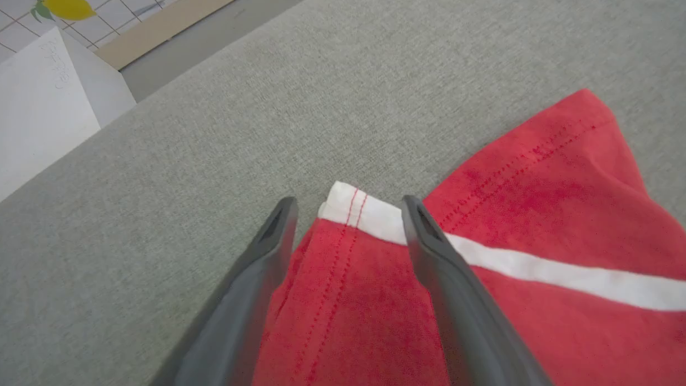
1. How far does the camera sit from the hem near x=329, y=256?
Roughly 4.7 in from the viewpoint.
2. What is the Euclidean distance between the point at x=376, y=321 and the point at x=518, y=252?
roughly 2.7 in
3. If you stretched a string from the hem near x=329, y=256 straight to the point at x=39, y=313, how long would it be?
Approximately 5.8 in.
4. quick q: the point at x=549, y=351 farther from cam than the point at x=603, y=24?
Nope
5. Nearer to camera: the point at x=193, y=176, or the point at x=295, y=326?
Should be the point at x=295, y=326.
